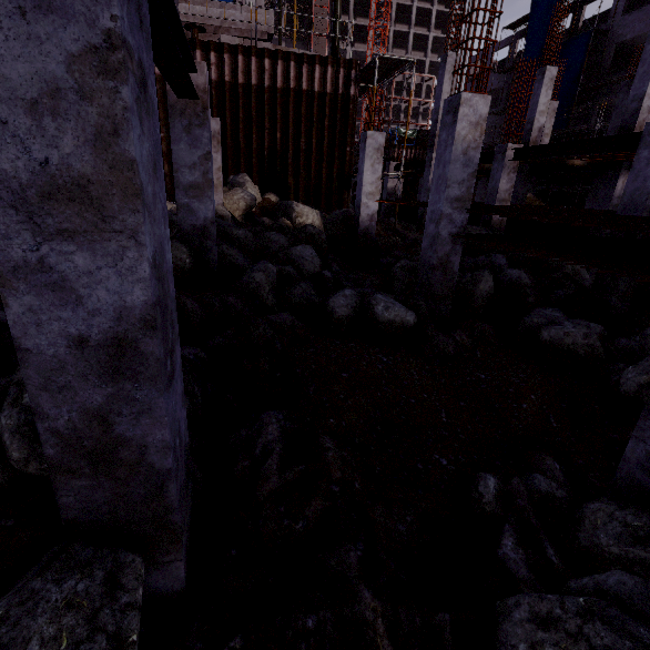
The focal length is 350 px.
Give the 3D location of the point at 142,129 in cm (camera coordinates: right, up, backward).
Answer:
(-81, 87, -154)

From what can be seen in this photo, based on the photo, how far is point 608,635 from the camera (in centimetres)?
231

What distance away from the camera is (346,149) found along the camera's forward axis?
1531cm

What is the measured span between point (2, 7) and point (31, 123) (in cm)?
35

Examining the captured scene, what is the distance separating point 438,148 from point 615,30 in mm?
36014

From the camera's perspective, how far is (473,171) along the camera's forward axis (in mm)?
6961

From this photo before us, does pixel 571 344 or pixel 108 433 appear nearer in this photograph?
pixel 108 433

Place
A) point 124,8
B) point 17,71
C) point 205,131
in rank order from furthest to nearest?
point 205,131 → point 124,8 → point 17,71

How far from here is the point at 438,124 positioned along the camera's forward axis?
16.2 meters

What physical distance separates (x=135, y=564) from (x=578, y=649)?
9.06 ft

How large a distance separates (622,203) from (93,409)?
11.3 meters

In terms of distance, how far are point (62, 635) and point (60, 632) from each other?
2cm

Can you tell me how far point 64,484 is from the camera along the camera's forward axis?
188cm

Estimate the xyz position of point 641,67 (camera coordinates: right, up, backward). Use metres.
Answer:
(11.07, 9.04, -12.67)

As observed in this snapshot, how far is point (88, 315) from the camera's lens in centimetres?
160

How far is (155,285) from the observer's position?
1717mm

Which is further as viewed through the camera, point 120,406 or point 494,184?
point 494,184

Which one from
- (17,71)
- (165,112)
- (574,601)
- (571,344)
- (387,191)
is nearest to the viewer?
(17,71)

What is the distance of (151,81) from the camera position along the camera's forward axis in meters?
1.74

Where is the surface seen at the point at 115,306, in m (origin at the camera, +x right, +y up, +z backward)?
(-0.97, 0.09, -1.61)

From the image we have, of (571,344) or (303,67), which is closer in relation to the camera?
(571,344)

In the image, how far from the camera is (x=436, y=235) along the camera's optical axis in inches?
289

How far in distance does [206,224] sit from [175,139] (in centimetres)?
138
